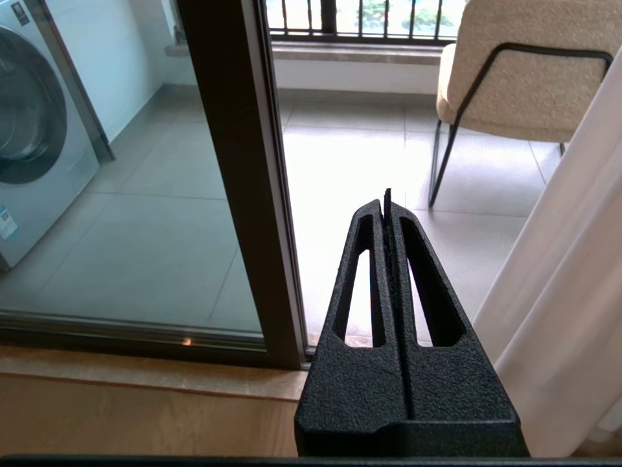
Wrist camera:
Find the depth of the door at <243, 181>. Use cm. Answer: About 74.7 centimetres.
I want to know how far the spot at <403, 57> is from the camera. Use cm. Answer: It's 214.7 centimetres away.
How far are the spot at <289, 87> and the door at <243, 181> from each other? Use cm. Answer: It's about 175.8 centimetres.
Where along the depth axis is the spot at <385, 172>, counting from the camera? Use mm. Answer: Roughly 1874 millimetres from the viewpoint.
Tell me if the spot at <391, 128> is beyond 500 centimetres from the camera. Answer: Nope
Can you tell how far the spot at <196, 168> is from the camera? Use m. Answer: 0.766 metres.
